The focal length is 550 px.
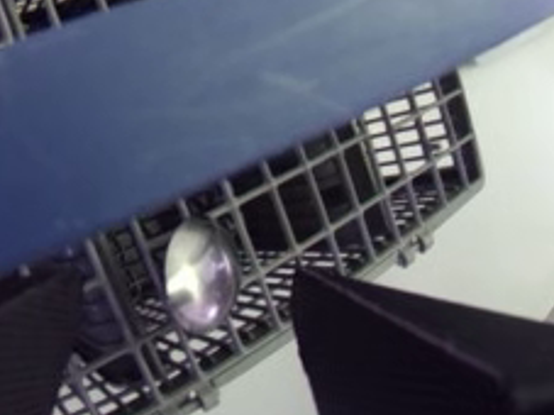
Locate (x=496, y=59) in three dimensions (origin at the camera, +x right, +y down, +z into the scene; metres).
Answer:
(0.205, -0.127, 0.467)

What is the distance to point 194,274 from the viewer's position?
143 mm

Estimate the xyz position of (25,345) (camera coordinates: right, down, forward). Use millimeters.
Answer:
(-36, 22, 75)

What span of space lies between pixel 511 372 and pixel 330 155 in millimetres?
138

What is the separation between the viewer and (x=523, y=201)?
1.563ft

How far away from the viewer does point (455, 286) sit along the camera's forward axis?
16.00 inches

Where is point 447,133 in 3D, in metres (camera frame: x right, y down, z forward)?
(0.071, -0.029, 0.219)

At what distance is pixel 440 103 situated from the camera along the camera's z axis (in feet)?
0.704

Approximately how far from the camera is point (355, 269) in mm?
186

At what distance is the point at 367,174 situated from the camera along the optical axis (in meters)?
0.192

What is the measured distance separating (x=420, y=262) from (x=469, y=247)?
2.45 inches

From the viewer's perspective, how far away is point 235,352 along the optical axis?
0.504 feet

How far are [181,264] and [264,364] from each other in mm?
179

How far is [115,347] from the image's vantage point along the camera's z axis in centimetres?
13.4

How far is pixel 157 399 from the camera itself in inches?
5.43

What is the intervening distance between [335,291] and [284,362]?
0.769 ft
